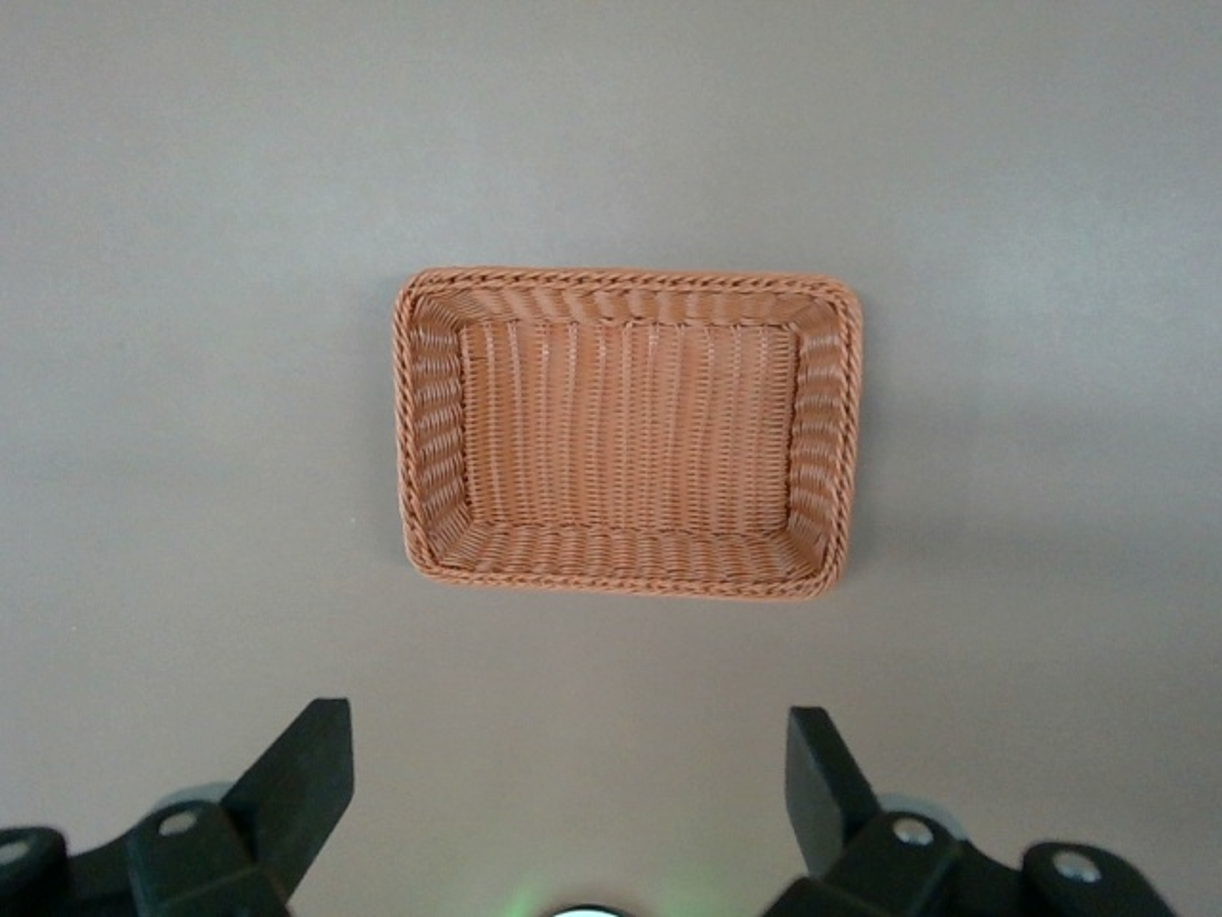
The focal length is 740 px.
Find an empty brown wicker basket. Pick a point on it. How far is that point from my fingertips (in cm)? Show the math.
Where the fingertips would meet: at (570, 746), depth ≈ 16.4 cm
Empty brown wicker basket: at (621, 281), depth ≈ 53.5 cm
Forward = object depth - fingertip depth = 53.5 - 16.4 = 37.1 cm
Right of the fingertips ≈ 1.4 cm
Down from the fingertips ≈ -19.6 cm
Total distance = √(forward² + right² + down²) = √(37.1² + 1.4² + (-19.6)²) = 42.0 cm
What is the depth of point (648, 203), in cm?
58.2
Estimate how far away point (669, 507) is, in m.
0.626
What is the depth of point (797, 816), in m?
0.142
